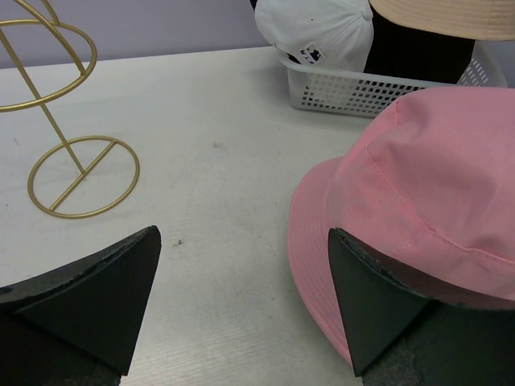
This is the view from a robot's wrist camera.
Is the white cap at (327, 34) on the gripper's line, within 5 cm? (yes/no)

No.

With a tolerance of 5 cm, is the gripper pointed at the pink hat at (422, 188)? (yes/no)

No.

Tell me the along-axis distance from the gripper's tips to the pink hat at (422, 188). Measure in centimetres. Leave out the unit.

4.5

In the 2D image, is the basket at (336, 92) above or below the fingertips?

Above.

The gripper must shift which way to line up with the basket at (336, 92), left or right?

right

